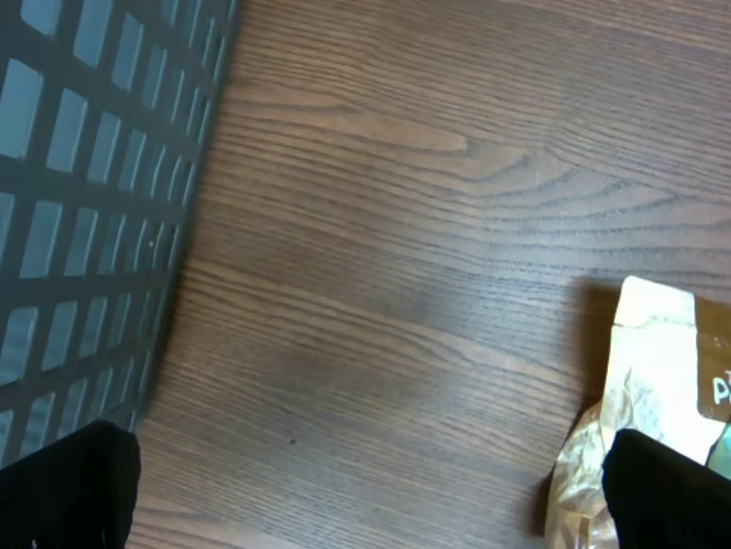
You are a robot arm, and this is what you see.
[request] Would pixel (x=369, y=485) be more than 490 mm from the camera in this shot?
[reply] no
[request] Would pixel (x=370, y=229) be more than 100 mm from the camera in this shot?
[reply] yes
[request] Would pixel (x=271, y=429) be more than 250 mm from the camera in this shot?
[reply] yes
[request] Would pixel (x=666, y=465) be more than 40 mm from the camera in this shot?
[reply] yes
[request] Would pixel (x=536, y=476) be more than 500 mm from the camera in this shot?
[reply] no
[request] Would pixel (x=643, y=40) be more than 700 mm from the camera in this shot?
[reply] no
